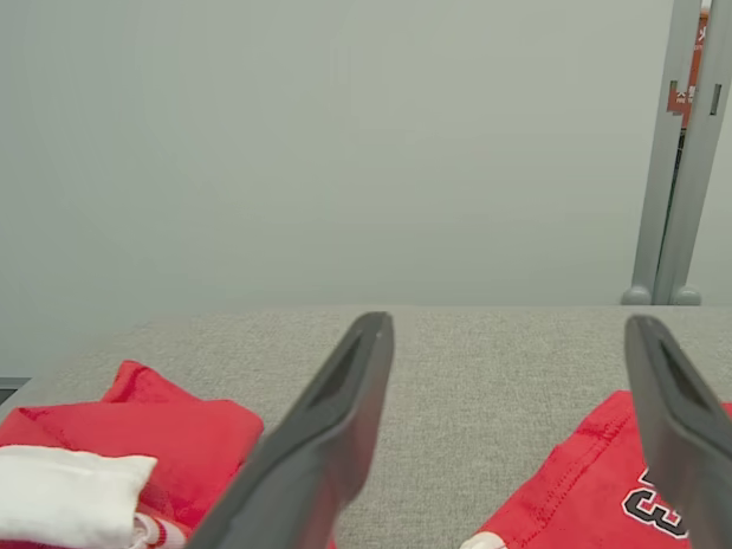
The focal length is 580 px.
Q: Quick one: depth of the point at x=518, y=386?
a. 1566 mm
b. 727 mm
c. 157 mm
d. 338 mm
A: d. 338 mm
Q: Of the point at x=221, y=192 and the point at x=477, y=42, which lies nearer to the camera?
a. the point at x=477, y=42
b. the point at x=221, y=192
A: a. the point at x=477, y=42
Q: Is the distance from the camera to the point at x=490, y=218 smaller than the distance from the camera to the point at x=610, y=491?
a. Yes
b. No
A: b. No
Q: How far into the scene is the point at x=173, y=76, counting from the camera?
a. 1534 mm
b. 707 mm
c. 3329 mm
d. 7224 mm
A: b. 707 mm
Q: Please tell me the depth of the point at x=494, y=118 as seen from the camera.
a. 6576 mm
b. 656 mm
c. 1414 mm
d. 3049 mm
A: b. 656 mm
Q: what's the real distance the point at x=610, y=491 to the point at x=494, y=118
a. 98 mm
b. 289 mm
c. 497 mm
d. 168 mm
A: c. 497 mm
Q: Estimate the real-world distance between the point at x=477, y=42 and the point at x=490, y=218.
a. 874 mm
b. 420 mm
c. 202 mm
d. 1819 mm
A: c. 202 mm
